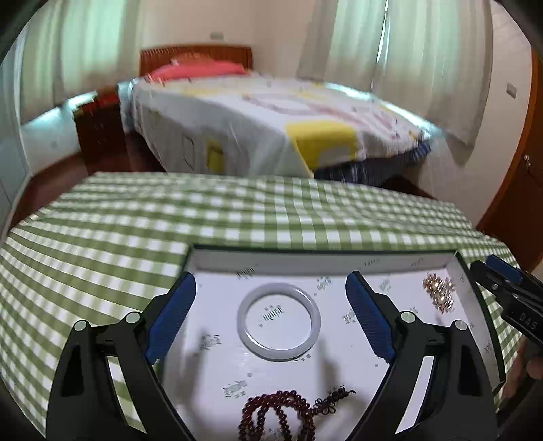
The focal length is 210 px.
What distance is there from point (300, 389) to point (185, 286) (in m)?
0.115

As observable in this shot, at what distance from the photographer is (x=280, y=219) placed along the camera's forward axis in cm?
25.4

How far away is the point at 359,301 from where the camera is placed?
9.1 centimetres

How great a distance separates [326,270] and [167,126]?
818 mm

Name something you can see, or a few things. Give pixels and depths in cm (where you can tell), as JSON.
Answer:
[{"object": "white box", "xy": [339, 262], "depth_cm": 18.9}, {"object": "dark bead bracelet", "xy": [281, 420]}, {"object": "white bangle", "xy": [278, 323]}]

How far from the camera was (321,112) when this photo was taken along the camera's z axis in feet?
1.658

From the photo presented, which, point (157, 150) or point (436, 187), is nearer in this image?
point (157, 150)

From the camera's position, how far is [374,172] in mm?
656

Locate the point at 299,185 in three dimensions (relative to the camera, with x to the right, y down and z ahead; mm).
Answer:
(46, -56, 339)

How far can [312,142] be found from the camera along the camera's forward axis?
35.9cm

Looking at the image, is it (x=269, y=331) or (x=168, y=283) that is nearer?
(x=269, y=331)

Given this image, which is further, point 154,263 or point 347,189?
point 347,189

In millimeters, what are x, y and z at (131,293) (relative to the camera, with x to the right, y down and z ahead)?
(-132, 71, 156)

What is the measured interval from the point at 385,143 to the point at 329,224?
54.4 cm

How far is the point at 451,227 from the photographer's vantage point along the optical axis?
0.330 m

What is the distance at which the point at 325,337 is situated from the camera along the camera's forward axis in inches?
5.94

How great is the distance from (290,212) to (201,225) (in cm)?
11.5

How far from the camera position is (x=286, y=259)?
0.182 metres
